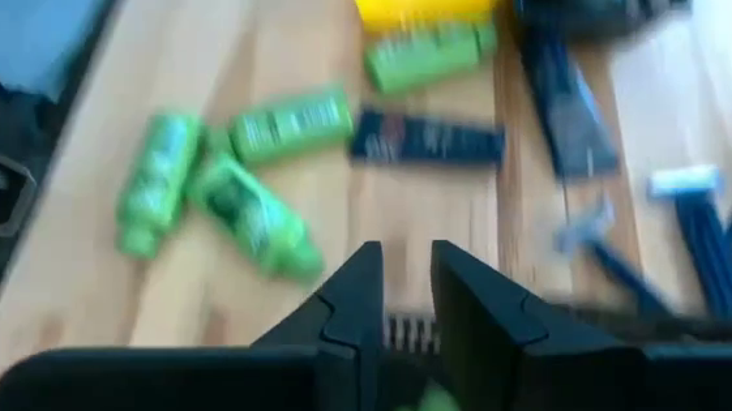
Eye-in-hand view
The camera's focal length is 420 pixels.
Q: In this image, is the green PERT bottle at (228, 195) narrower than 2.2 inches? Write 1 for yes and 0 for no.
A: 1
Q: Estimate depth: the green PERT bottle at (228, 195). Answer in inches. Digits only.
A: 10
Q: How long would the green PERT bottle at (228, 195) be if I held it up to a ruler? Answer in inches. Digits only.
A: 4
